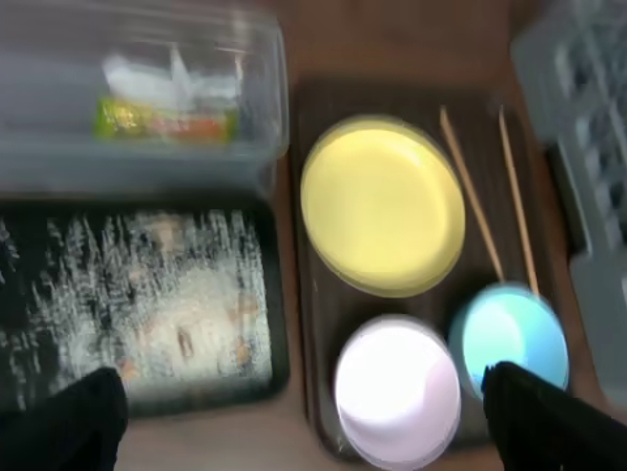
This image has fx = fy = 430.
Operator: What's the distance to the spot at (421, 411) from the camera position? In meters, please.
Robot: The spot at (421, 411) sits about 0.402 meters away.
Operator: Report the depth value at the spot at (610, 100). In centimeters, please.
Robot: The camera is 46.3 centimeters from the spot at (610, 100).
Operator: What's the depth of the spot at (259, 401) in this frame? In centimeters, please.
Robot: Estimated at 38.4 centimeters.
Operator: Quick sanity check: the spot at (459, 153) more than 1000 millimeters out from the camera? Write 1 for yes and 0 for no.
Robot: 0
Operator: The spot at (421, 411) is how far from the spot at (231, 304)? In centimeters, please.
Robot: Around 20.5 centimeters, point to point.
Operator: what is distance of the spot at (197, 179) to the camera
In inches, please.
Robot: It's 15.5 inches away.
